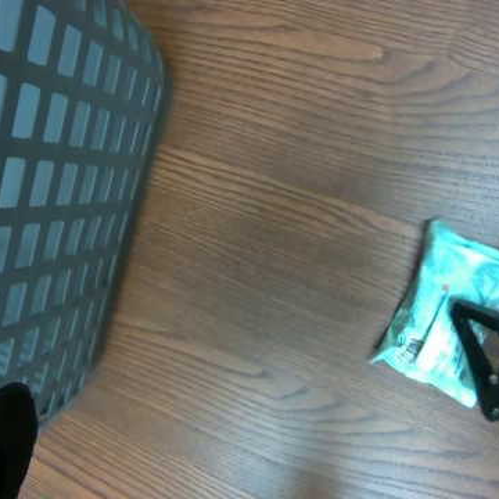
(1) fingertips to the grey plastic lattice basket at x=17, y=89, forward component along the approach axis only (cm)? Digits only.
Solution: 14.7
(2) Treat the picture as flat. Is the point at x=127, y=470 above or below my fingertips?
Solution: below
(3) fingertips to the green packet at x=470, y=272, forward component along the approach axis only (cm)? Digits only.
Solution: 22.9
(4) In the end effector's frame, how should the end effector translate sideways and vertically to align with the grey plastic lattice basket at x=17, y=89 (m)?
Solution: 0.113 left; 0.049 up
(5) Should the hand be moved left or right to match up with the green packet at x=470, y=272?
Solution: right
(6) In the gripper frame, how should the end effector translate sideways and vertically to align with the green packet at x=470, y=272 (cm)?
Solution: 15.7 right; 9.2 down
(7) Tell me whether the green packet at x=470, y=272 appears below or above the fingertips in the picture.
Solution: above
